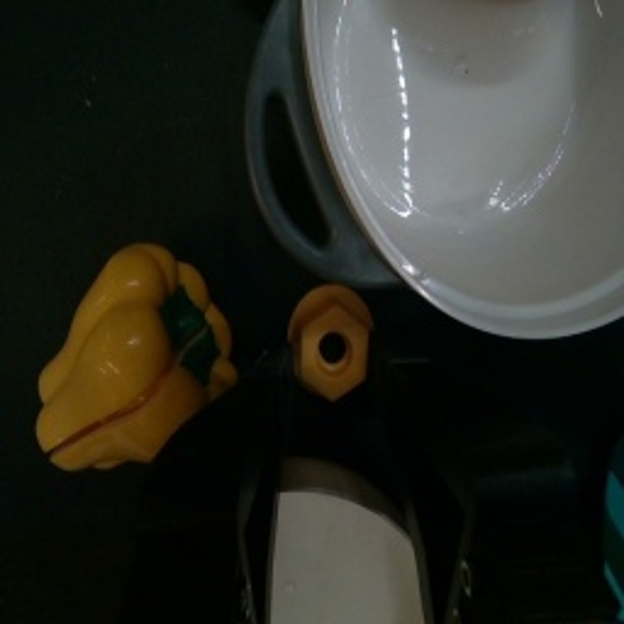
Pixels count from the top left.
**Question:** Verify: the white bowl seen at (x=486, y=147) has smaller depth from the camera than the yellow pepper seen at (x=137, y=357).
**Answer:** No.

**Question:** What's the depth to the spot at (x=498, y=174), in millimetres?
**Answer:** 135

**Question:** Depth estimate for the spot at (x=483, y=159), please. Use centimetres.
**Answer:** 14

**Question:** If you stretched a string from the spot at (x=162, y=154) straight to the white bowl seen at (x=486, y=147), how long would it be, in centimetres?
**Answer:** 12

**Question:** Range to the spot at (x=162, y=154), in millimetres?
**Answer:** 136

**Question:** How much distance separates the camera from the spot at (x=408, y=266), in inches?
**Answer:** 4

